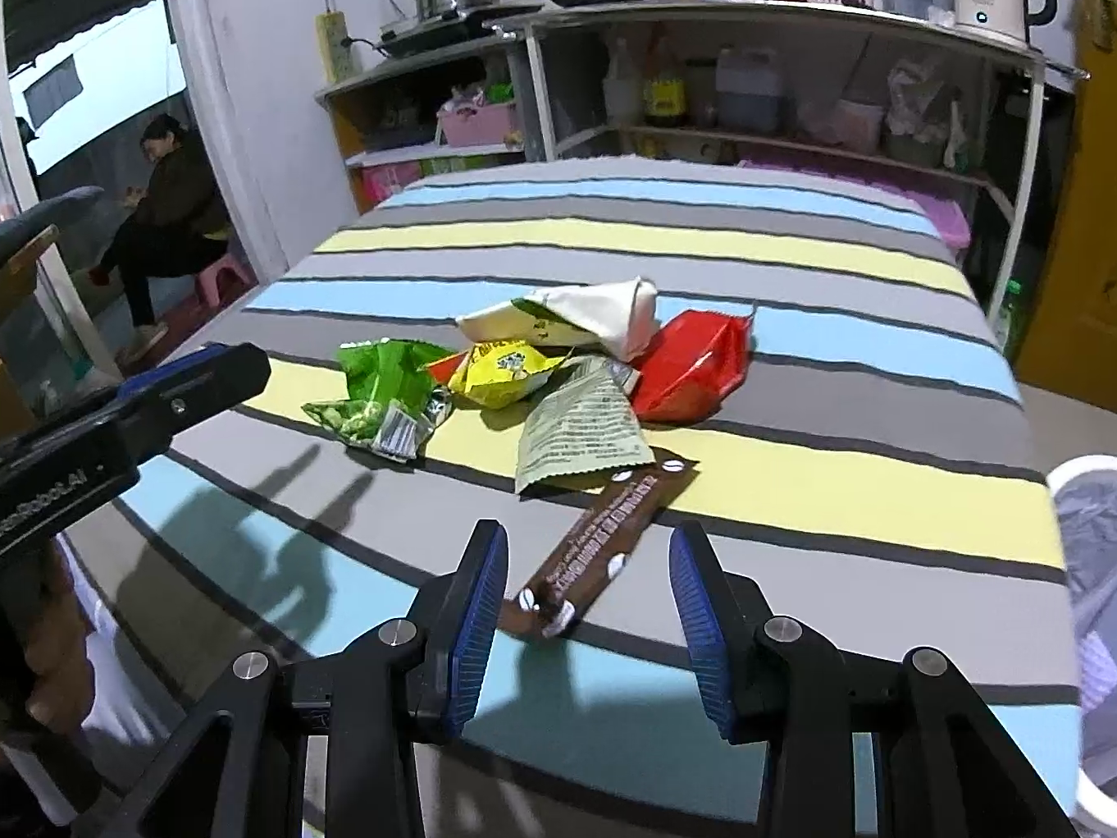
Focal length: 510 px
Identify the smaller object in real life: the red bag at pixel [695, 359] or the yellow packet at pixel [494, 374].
the yellow packet
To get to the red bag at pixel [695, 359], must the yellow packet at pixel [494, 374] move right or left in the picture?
right
